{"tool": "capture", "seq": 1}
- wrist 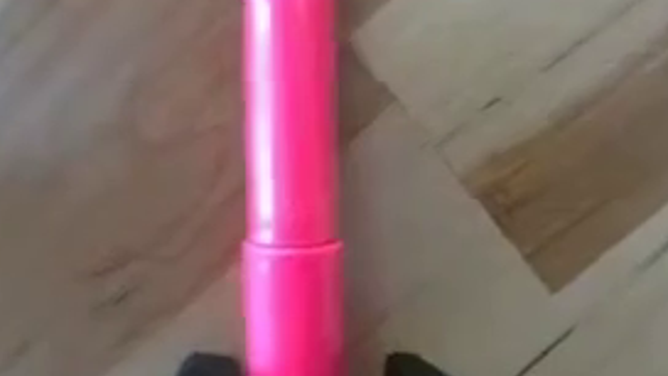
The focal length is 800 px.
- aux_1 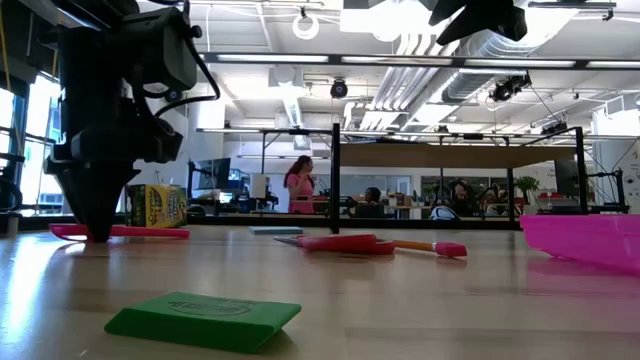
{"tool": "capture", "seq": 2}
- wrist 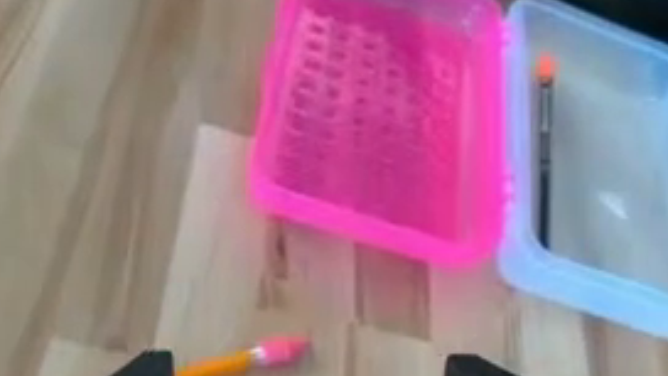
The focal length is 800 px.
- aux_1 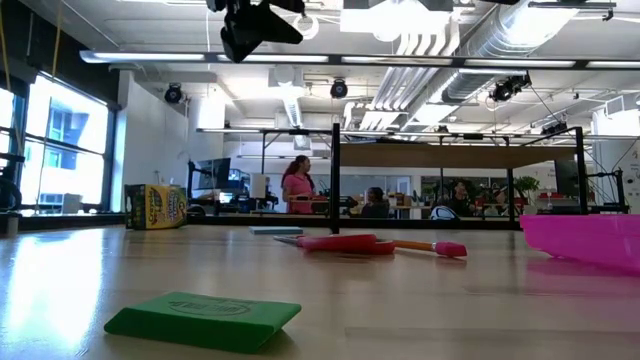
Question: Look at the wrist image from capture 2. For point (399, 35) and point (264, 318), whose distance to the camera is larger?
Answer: point (399, 35)

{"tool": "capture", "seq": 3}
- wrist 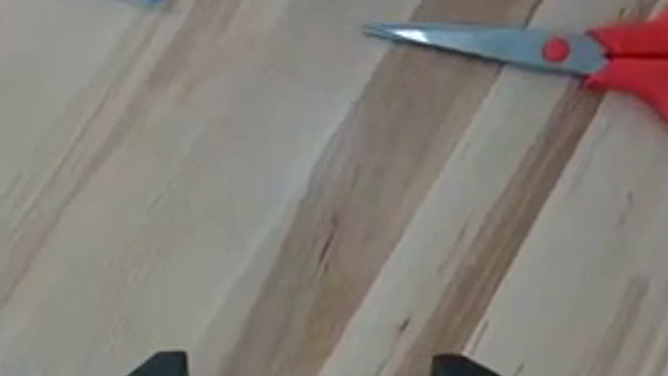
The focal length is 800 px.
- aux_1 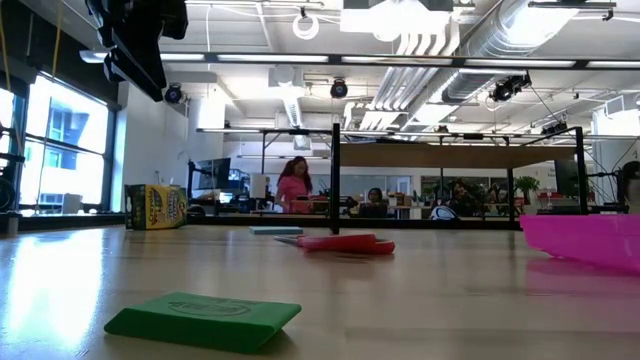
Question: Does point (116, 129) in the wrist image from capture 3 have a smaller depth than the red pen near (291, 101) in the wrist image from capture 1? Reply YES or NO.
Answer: NO

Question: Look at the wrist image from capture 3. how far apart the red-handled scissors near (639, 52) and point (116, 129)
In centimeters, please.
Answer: 22.3 cm

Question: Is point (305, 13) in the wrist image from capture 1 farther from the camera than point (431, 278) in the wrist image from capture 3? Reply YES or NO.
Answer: NO

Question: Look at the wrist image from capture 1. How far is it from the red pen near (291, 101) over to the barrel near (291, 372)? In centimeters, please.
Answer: 3.2 cm

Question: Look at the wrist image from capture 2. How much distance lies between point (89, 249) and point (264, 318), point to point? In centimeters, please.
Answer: 8.9 cm

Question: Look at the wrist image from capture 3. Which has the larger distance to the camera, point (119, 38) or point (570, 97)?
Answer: point (570, 97)

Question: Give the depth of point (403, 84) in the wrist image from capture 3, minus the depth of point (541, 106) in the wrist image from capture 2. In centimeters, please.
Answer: -20.1 cm

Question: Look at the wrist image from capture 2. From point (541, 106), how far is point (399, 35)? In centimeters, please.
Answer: 10.3 cm

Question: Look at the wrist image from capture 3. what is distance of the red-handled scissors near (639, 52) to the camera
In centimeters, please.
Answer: 35.9 cm

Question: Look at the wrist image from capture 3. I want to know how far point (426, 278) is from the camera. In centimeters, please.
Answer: 31.9 cm

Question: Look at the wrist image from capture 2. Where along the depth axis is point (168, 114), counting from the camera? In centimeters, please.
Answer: 43.5 cm

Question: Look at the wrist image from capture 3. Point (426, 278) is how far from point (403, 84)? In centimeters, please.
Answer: 7.9 cm

